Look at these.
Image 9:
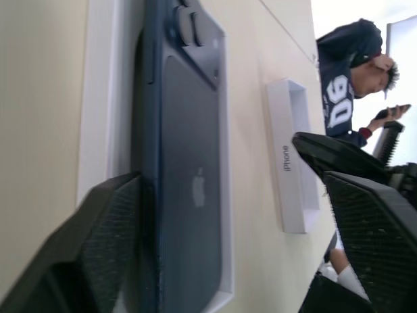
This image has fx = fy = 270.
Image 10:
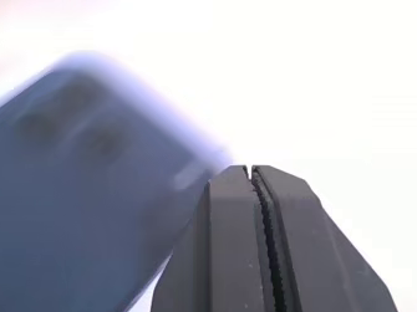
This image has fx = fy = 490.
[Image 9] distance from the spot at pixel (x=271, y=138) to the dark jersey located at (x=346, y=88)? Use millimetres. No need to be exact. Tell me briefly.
The distance is about 860 mm.
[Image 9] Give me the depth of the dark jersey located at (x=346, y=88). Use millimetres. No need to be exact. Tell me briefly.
Estimated at 1022 mm.
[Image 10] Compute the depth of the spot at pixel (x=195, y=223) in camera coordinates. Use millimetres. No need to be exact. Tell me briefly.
77 mm or so.
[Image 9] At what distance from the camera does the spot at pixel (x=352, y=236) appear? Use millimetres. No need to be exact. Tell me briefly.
I'd say 80 mm.
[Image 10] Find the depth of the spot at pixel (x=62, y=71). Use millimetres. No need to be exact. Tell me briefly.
Around 173 mm.
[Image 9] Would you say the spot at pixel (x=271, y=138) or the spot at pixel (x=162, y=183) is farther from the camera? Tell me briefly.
The spot at pixel (x=271, y=138) is further.
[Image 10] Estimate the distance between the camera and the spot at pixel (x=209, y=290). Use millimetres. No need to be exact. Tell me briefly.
Maybe 62 mm.
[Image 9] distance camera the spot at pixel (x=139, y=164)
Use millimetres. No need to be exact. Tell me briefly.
105 mm from the camera.
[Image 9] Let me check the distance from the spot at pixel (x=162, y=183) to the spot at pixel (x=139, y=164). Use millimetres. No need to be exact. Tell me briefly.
Around 15 mm.
